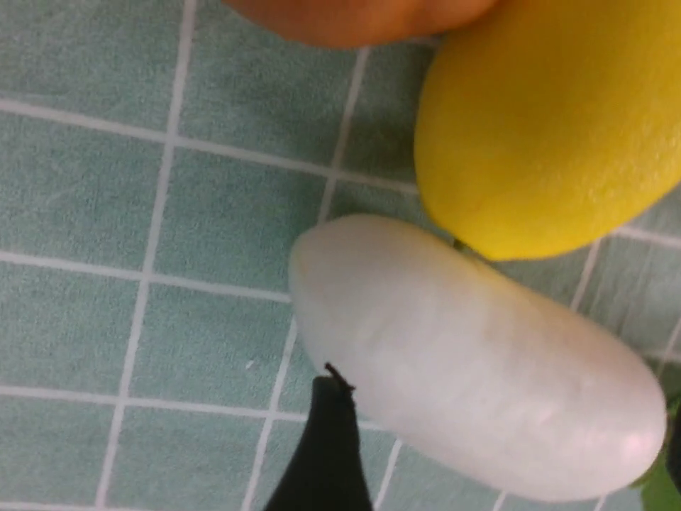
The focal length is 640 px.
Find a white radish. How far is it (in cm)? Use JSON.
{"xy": [436, 341], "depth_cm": 15.8}
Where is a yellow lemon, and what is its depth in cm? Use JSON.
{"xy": [557, 134], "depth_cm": 13.9}
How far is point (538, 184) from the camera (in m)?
0.144
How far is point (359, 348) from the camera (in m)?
0.160
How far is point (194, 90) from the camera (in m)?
0.177
